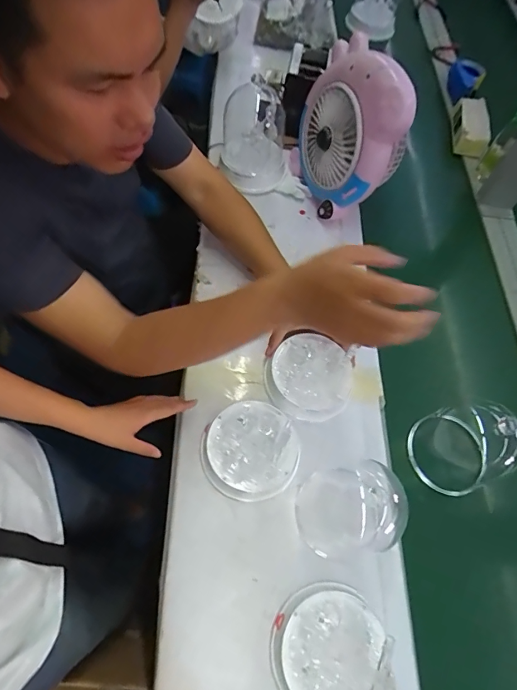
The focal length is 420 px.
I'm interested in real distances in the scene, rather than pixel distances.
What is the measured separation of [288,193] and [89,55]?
2.055ft

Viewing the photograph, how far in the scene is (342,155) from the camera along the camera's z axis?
0.803 m

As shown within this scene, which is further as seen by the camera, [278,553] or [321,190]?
[321,190]

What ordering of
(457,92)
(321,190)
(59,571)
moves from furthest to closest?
(457,92), (321,190), (59,571)

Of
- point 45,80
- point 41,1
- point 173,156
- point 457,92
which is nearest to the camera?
point 41,1

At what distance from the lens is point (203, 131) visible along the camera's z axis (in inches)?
45.30

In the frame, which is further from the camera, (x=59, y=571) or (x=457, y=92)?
(x=457, y=92)

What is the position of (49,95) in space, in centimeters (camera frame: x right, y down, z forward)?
(-20.6, -24.6, 41.7)

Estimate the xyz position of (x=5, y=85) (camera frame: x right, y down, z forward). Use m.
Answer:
(-0.256, -0.263, 0.429)

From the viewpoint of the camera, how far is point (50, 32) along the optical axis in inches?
14.59

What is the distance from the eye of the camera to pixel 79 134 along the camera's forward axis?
455 millimetres

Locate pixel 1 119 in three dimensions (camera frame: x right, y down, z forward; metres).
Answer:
(-0.300, -0.263, 0.495)

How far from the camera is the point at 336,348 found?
71.3 centimetres

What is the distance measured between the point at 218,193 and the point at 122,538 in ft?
2.921

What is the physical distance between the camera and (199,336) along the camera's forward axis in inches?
21.60

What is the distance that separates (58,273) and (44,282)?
0.071 feet

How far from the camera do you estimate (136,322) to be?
56.6 cm

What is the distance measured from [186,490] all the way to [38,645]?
0.847 ft

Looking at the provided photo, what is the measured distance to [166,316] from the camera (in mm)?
556

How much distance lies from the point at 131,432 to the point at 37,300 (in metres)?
0.214

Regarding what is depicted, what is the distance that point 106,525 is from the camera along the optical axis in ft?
3.614

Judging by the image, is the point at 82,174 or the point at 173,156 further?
the point at 173,156

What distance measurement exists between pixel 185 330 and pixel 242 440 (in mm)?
196
